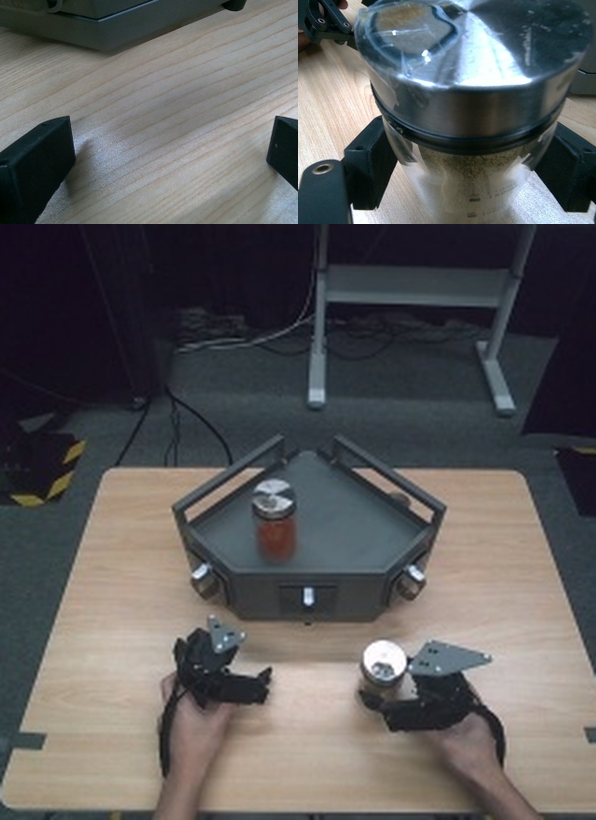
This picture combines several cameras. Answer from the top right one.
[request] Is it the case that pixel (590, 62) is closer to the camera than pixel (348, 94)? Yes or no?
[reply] Yes
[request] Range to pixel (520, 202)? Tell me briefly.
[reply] Pixel (520, 202) appears at a camera distance of 0.117 meters.
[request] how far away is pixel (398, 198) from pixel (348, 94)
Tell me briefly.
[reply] The distance of pixel (348, 94) from pixel (398, 198) is about 0.103 meters.
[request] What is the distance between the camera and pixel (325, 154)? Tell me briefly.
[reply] From the lens, pixel (325, 154) is about 0.136 meters away.
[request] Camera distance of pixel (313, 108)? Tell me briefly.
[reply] The z-distance from the camera to pixel (313, 108) is 0.164 meters.
